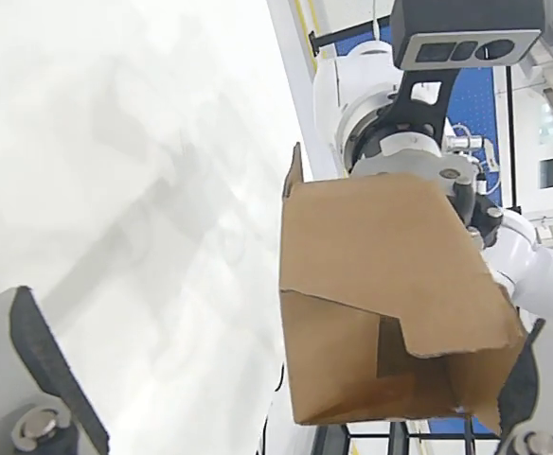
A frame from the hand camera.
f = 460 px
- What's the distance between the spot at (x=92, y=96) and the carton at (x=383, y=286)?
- Roughly 250 mm in a straight line.
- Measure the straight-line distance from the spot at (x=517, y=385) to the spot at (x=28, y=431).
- Straight line: 105 mm.
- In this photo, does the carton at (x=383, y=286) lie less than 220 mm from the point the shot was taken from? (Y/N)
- Y
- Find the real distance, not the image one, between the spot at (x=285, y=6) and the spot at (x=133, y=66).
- Estimated: 2722 mm.
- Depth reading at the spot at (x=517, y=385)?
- Maybe 102 mm.
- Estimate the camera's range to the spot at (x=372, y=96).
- Roughly 331 mm.
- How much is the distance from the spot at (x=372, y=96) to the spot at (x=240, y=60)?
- Roughly 275 mm.
